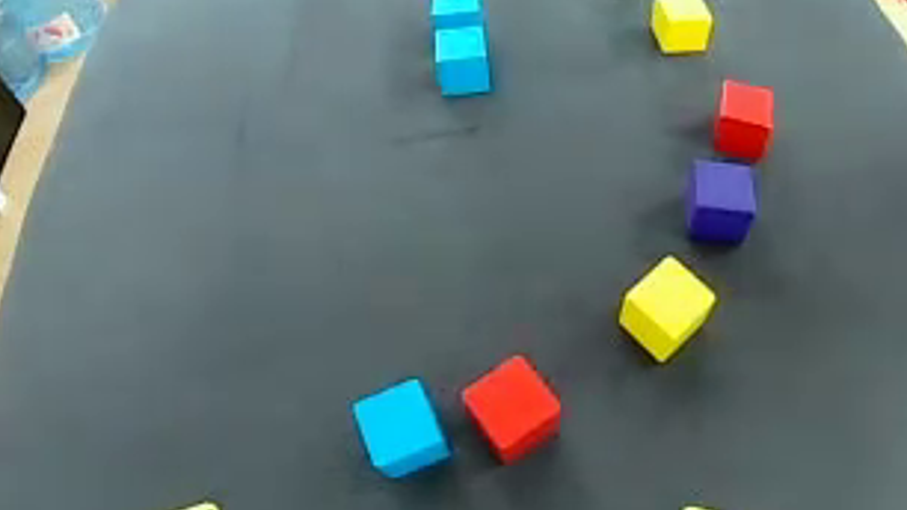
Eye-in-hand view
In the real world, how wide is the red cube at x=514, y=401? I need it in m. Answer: I'd estimate 0.032 metres.
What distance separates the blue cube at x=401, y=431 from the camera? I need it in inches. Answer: Depth: 9.9 inches.
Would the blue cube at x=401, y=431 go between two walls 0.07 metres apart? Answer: yes
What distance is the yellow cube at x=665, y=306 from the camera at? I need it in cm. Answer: The camera is 26.1 centimetres from the yellow cube at x=665, y=306.
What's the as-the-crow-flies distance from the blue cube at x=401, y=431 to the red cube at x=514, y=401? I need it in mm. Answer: ~48 millimetres
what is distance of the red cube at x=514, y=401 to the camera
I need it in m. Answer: I'd say 0.252 metres.
